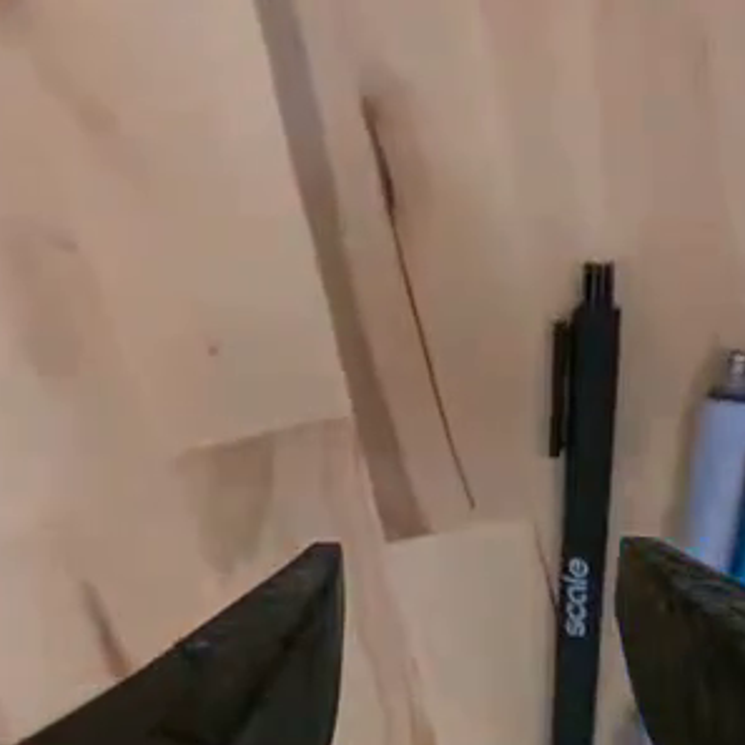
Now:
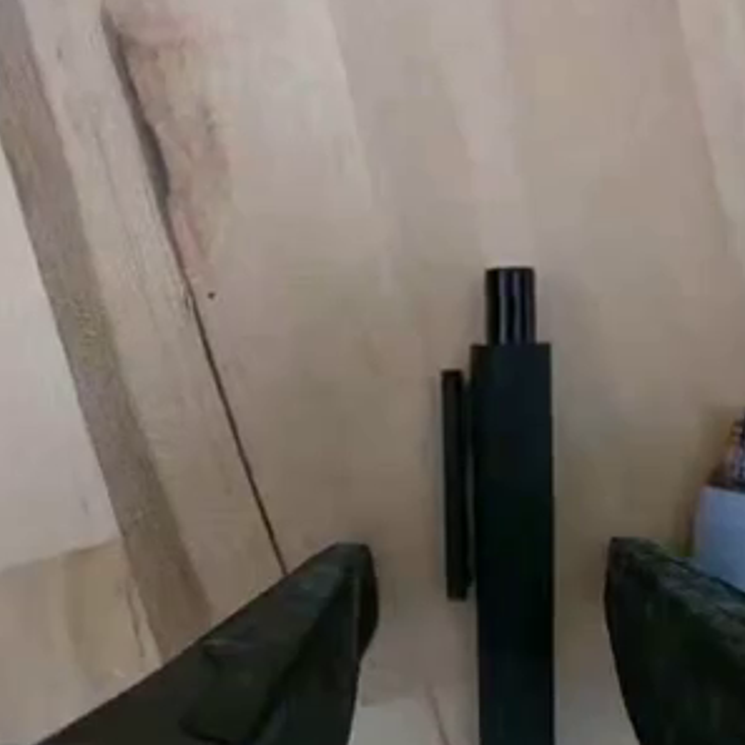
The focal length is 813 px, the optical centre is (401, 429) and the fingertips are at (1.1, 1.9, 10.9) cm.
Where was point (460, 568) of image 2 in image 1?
[557, 438]
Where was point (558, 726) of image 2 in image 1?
[609, 536]
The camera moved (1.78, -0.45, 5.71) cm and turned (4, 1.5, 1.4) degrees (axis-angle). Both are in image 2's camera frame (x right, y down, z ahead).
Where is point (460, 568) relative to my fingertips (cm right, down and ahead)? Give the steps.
Match in image 1: (557, 438)
Lens distortion: small
Without the rotation = (557, 438) rotated by (-4, -1.5, -1.4) degrees = (536, 491)
Shift in y = 491 - 568 = -77 px
Pixels from centre = 491 - 429 = 62 px
Depth = (focal length * move down - pixels from centre * move ahead) / shift = (813 * (-0.45) - 62 * 5.71) / (-77) = (-365.85 - 354.02) / (-77) = -719.87 / (-77) = 9.3 cm
Right of the camera = (x - centre x) * depth / focal length = (460 - 401) * 9.3 / 813 = 0.7 cm
Down from the camera = (y - centre y) * depth / focal length = (568 - 429) * 9.3 / 813 = 1.6 cm
Offset = (right, down, depth) - fingertips = (0.7, 1.6, 9.3) - (1.1, 1.9, 10.9) = (-0.4, -0.3, -1.6) cm
Would the fingertips close on that exact spot? yes
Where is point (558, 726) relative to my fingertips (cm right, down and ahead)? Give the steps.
Match in image 1: (609, 536)
Lens distortion: small
Without the rotation = (609, 536) rotated by (-4, -1.5, -1.4) degrees = (592, 589)
Shift in y = 589 - 726 = -137 px
Pixels from centre = 589 - 429 = 160 px
Depth = (focal length * move down - pixels from centre * move ahead) / shift = (813 * (-0.45) - 160 * 5.71) / (-137) = (-365.85 - 913.6) / (-137) = -1279.45 / (-137) = 9.3 cm
Right of the camera = (x - centre x) * depth / focal length = (558 - 401) * 9.3 / 813 = 1.8 cm
Down from the camera = (y - centre y) * depth / focal length = (726 - 429) * 9.3 / 813 = 3.4 cm
Offset = (right, down, depth) - fingertips = (1.8, 3.4, 9.3) - (1.1, 1.9, 10.9) = (0.7, 1.5, -1.6) cm
Would the fingertips close on that exact spot? yes
